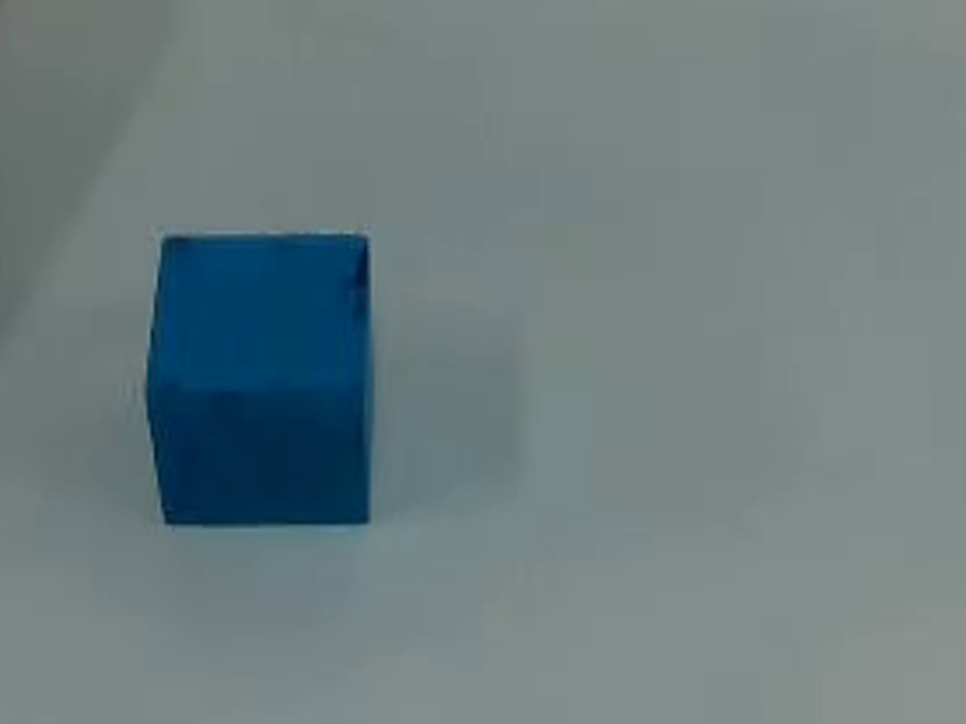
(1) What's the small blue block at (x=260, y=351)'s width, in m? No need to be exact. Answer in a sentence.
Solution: In reality, the small blue block at (x=260, y=351) is 0.05 m wide.
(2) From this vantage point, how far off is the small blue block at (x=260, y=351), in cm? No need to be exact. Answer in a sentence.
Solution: The depth of the small blue block at (x=260, y=351) is 47 cm.
